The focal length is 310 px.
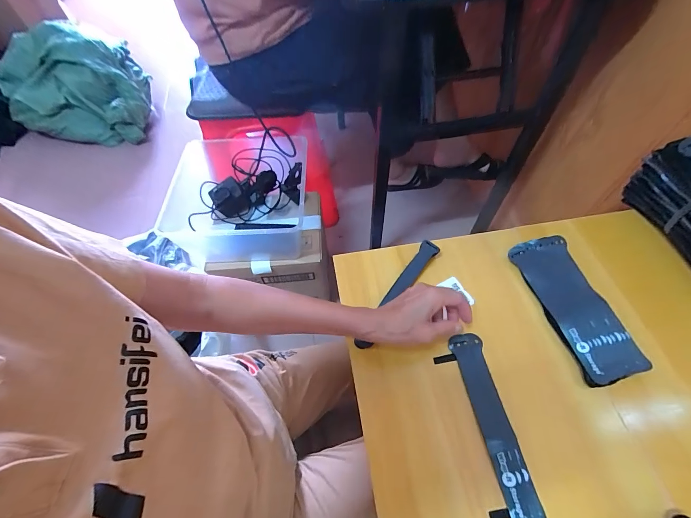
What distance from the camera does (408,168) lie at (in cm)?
112.2

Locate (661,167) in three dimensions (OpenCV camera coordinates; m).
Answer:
(0.471, -0.136, 0.466)

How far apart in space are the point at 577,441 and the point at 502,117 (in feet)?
2.033

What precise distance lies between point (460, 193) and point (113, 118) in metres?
1.568

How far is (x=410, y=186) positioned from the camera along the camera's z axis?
3.974 feet

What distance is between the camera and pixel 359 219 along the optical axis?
4.286ft

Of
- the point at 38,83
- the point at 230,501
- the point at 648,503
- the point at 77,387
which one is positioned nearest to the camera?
the point at 77,387

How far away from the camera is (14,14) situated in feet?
5.427

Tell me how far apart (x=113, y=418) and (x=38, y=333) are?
0.066m

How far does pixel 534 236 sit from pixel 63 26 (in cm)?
203.0

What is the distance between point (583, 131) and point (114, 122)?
70.34 inches

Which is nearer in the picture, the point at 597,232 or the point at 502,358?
the point at 502,358

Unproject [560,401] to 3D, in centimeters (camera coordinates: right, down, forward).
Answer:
(25.8, 17.0, 37.4)

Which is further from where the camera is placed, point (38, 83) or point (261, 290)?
point (38, 83)

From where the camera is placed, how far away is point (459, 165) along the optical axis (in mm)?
921

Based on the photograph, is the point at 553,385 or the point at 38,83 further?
the point at 38,83

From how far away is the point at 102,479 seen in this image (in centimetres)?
17.4

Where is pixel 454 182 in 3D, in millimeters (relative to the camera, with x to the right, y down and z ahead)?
(414, -288, 1183)

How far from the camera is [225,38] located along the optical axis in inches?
25.15

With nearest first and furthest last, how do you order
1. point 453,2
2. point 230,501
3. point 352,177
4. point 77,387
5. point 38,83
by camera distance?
point 77,387, point 230,501, point 453,2, point 352,177, point 38,83

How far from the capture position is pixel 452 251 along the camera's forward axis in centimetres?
49.6

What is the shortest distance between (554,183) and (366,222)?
0.678 m

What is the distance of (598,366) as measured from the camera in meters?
0.376
